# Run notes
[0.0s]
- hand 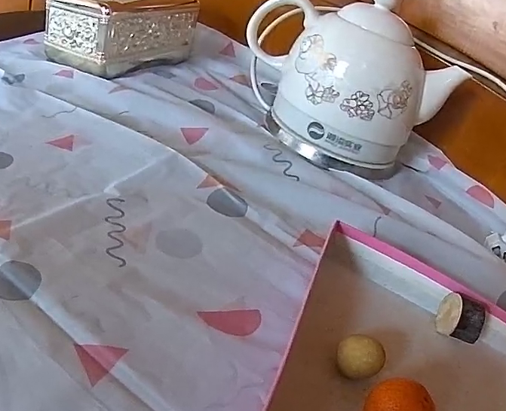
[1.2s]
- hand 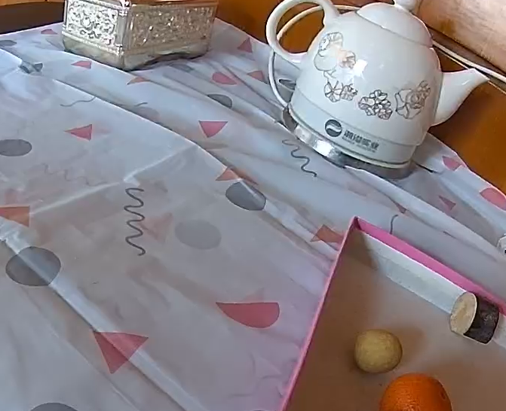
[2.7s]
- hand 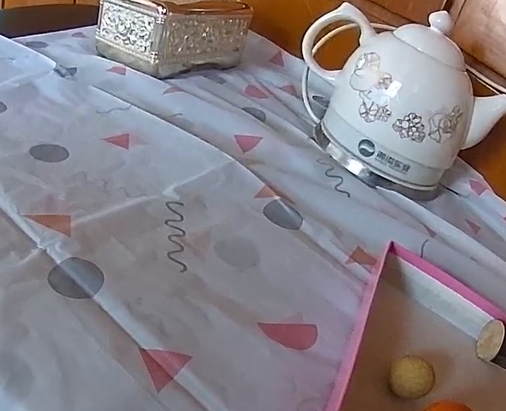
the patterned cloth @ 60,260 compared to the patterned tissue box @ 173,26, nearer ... patterned cloth
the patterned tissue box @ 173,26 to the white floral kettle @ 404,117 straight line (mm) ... 266
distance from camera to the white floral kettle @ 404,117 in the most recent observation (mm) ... 434
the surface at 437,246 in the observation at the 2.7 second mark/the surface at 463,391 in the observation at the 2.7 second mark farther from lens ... surface at 437,246 in the observation at the 2.7 second mark
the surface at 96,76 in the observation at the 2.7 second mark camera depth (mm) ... 483
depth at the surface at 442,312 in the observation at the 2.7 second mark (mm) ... 320
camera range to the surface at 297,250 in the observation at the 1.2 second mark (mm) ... 319
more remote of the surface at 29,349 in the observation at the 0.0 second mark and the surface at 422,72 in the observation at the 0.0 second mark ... surface at 422,72 in the observation at the 0.0 second mark
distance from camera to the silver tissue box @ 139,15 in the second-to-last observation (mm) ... 495
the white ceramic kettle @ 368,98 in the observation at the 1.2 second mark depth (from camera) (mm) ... 436
